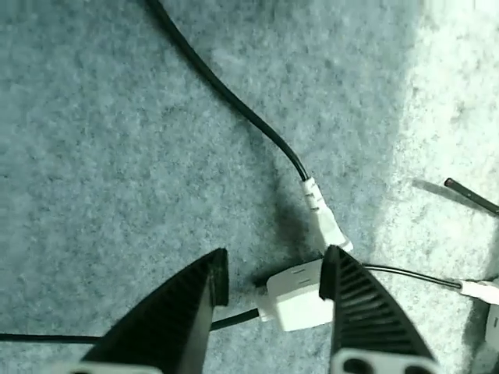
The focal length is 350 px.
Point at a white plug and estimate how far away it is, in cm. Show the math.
Location: (291, 301)
Edges: (286, 270), (301, 328)
Apparent size = √((301 − 286)² + (328 − 270)²) = 60 px
True size ≈ 3.0 cm
Distance = focal length × true size ÷ apparent size = 350 × 3.0 ÷ 60 = 17.5 cm
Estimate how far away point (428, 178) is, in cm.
20.3
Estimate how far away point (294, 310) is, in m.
0.177
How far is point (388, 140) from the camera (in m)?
0.192
